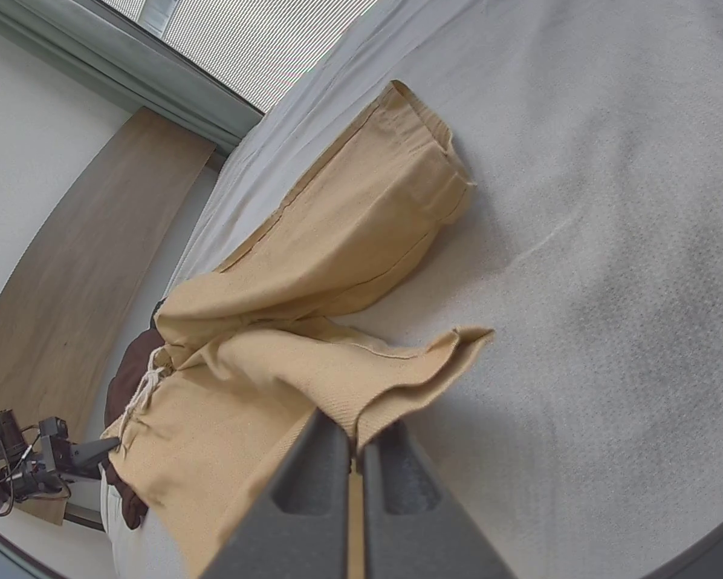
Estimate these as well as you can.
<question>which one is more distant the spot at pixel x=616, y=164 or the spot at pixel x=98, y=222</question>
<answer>The spot at pixel x=98, y=222</answer>
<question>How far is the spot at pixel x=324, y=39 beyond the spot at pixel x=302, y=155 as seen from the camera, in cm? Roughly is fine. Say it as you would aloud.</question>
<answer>Forty-eight centimetres</answer>
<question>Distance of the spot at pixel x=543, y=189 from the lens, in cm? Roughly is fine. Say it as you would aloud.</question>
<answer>Thirteen centimetres</answer>
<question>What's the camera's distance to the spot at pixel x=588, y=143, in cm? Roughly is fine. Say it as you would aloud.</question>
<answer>Twelve centimetres</answer>
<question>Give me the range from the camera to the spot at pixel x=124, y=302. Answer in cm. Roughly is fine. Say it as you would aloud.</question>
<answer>Eighty-seven centimetres</answer>
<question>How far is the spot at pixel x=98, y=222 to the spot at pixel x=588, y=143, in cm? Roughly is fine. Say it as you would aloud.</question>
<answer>One hundred twenty-five centimetres</answer>
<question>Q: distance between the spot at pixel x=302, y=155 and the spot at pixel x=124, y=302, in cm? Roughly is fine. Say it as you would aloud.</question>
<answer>Eighty-four centimetres</answer>
